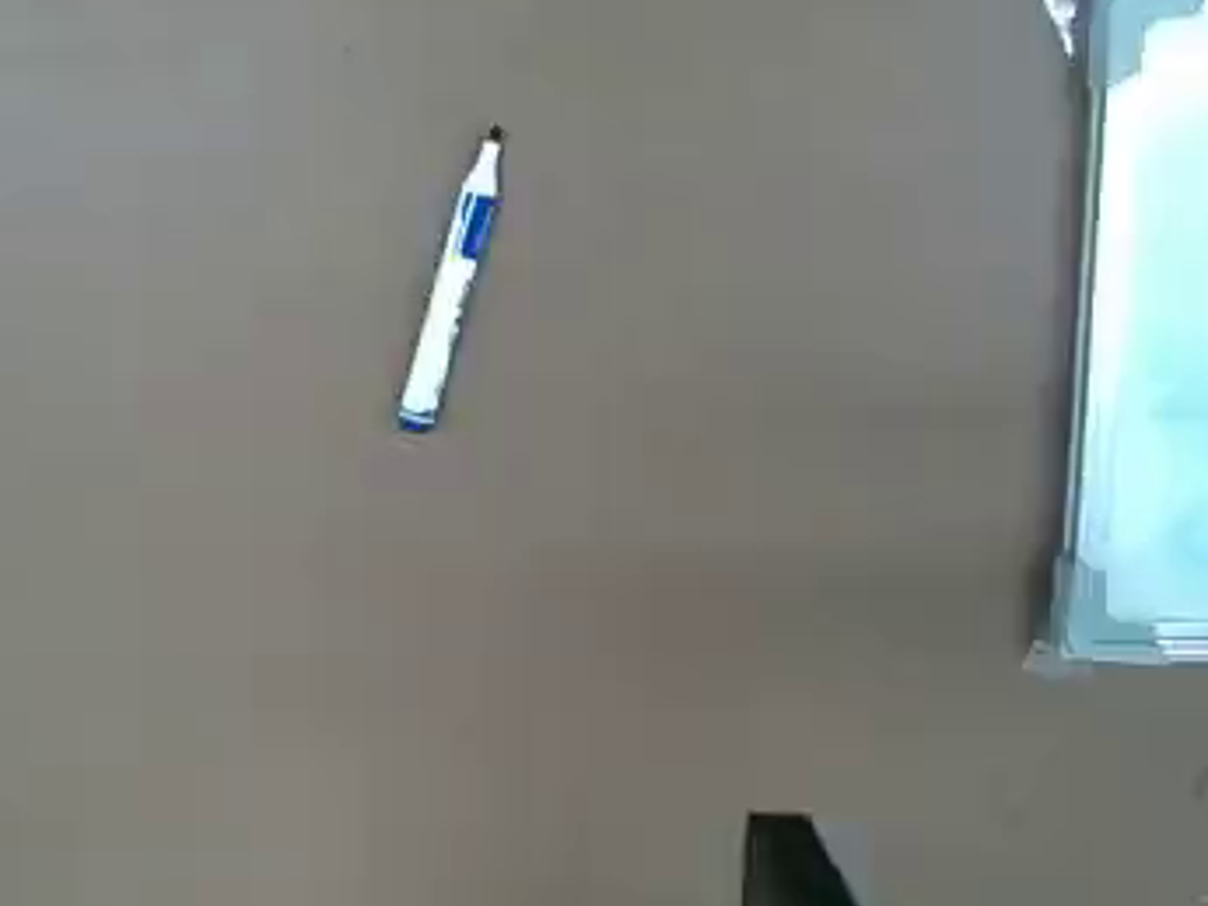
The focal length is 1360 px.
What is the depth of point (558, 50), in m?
0.589
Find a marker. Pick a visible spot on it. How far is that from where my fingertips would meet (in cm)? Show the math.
Where the fingertips would meet: pixel (354, 834), depth ≈ 15.6 cm
Marker: pixel (477, 197), depth ≈ 58.8 cm
Forward = object depth - fingertip depth = 58.8 - 15.6 = 43.2 cm
Right of the fingertips ≈ 3.1 cm
Down from the fingertips ≈ -13.5 cm
Total distance = √(forward² + right² + down²) = √(43.2² + 3.1² + (-13.5)²) = 45.4 cm
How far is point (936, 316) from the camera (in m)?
0.595
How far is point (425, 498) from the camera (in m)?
0.614
